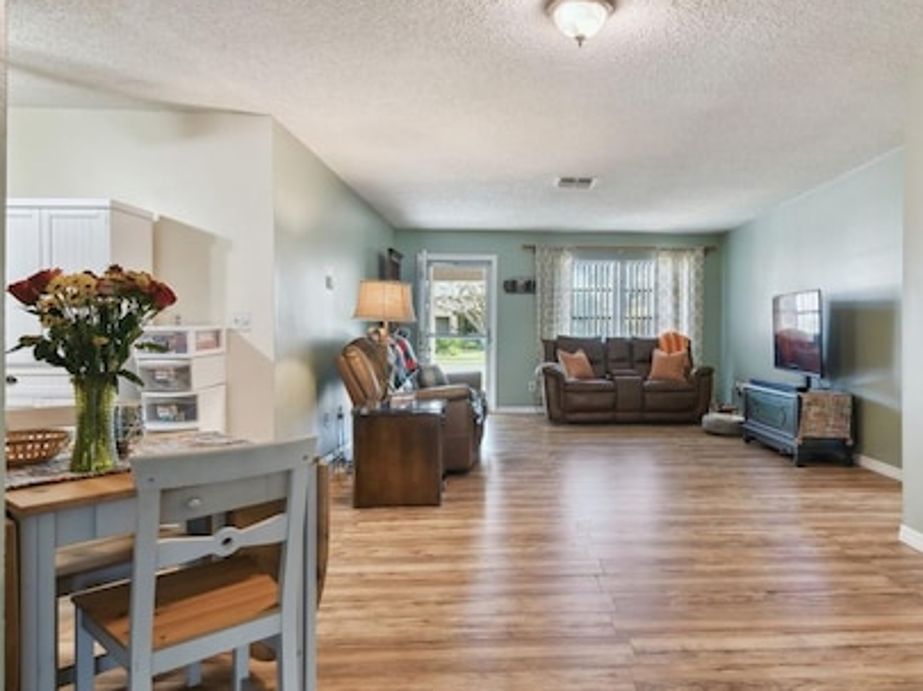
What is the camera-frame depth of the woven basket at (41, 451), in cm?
150.2
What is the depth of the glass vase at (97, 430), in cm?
145.8
